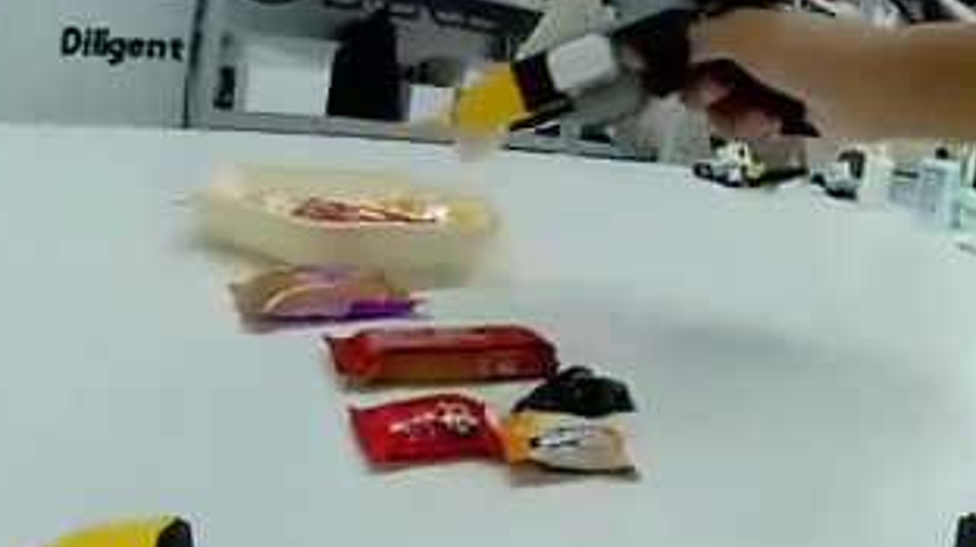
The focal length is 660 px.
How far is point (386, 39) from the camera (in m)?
2.56
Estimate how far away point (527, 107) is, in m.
0.32
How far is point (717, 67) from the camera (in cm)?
31.5
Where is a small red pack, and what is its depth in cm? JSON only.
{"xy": [389, 354], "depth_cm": 23.2}
